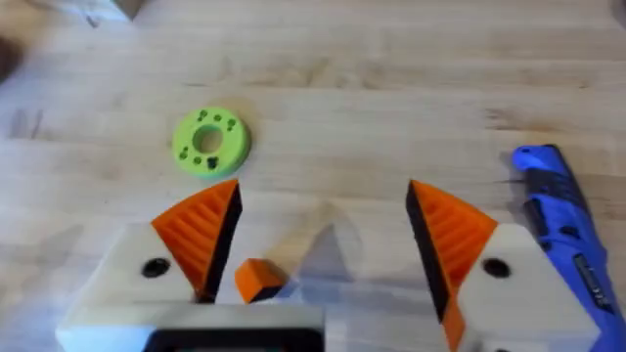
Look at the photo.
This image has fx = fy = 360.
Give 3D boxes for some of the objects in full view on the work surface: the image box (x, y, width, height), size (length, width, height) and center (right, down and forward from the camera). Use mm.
orange cube: [235, 258, 51, 46]; [44, 36, 53]; [-56, 105, 360] mm
green round disc: [172, 107, 78, 72]; [91, 84, 22]; [-118, -38, 427] mm

